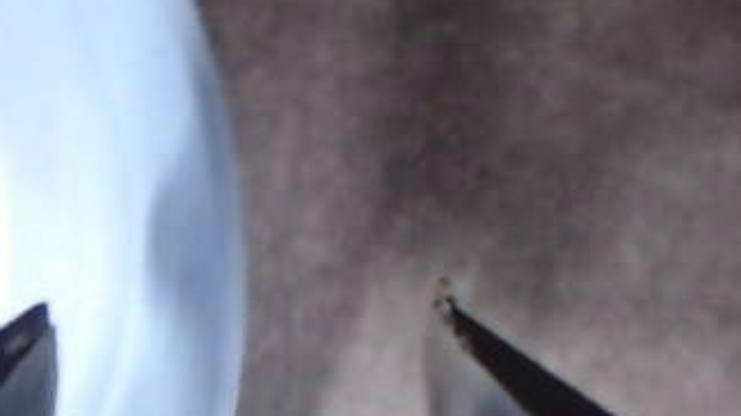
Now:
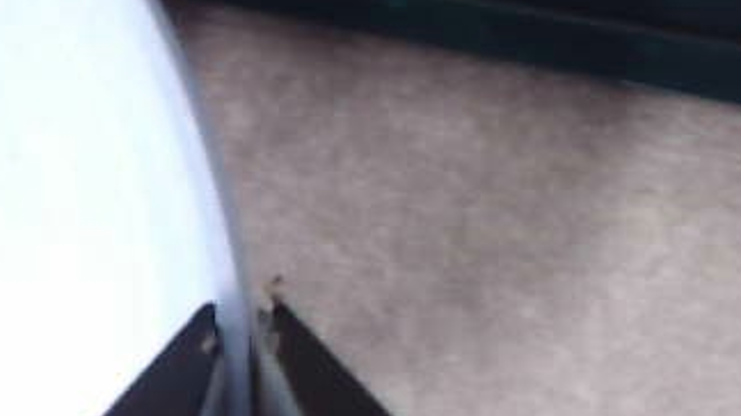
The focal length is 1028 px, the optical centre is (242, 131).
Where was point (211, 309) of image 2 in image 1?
on the gripper
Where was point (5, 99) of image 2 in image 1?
out of view
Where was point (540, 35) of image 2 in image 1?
out of view
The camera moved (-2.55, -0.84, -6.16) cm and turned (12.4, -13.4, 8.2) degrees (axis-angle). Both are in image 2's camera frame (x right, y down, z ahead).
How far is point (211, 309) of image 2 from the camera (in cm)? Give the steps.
Same point in image 1: it moves with the camera, so can't triangulate
Depth ≈ 12.5 cm
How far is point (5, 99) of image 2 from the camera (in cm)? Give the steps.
Same point in image 1: out of view, so can't triangulate
Depth ≈ 15.5 cm
